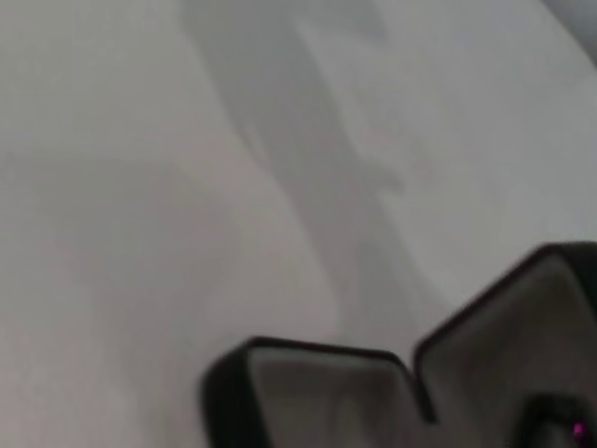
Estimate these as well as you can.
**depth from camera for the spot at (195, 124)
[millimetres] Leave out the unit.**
287

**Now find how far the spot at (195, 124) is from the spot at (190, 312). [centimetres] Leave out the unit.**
6.8

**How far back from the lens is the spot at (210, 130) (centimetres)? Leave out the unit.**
29.2

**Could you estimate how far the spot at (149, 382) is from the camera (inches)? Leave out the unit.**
8.7

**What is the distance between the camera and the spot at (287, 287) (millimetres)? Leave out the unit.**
285

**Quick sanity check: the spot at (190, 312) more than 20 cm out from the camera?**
yes

